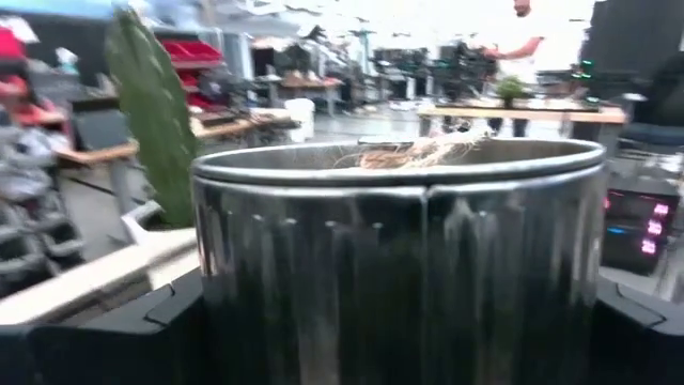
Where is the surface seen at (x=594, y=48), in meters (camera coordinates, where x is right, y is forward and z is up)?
(1.705, 2.316, 0.990)

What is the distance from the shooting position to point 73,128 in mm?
1779

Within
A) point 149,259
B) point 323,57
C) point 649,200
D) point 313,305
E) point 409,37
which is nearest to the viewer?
point 313,305

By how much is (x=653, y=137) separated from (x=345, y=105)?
400.8 centimetres

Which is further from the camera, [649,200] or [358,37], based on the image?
[358,37]

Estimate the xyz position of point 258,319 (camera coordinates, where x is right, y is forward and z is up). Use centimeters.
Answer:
(-1.4, 5.7, -2.1)

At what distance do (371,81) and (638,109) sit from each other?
3.464 m

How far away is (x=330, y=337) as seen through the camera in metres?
0.053

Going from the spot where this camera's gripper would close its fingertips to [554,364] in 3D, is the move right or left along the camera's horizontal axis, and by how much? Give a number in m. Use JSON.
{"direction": "right", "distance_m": 0.024}

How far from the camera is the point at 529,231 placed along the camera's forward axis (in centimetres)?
5.0

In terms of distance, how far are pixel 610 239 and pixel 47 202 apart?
304.0 centimetres

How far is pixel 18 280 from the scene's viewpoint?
1.681 meters

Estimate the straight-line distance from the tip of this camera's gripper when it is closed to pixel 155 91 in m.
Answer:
0.346

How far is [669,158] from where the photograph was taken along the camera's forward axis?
2.484 m

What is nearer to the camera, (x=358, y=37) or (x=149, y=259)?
(x=149, y=259)

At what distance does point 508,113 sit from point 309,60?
3.966 metres

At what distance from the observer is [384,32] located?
5.003 meters

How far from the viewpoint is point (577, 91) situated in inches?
93.06

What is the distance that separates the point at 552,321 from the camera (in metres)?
0.054

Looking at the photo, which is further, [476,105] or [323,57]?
[323,57]

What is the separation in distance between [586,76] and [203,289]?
9.296 ft

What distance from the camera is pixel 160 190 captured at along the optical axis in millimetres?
406

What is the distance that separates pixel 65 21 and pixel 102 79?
0.664 meters

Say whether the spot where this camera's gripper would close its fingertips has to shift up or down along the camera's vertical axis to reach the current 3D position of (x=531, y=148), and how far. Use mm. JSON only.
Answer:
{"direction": "up", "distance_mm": 31}

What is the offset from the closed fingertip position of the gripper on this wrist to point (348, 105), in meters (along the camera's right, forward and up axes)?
(0.072, 5.541, 1.477)

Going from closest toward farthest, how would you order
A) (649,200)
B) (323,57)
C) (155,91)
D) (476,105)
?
(155,91) < (649,200) < (476,105) < (323,57)

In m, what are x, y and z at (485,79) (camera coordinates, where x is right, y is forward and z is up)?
(1.206, 2.914, 0.975)
